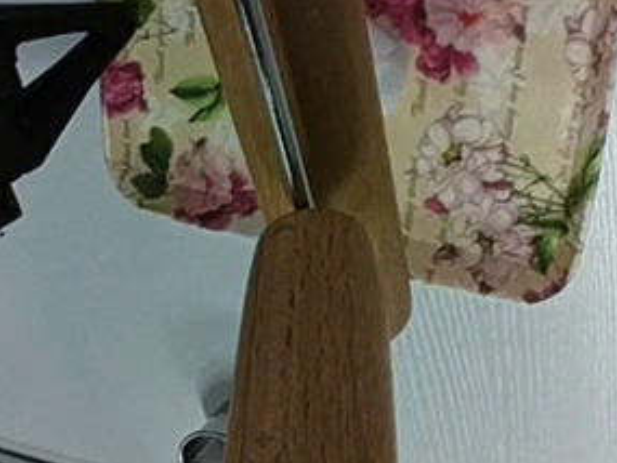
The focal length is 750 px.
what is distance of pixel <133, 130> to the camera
The camera depth at pixel <133, 130> is 13.3 inches.
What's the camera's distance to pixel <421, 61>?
Pixel <421, 61> has a depth from the camera of 10.4 inches.
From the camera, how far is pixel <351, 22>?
Pixel <351, 22> has a depth from the camera of 5.1 inches.
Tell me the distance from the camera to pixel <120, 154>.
From where the picture was taken, pixel <120, 154> is about 13.6 inches away.
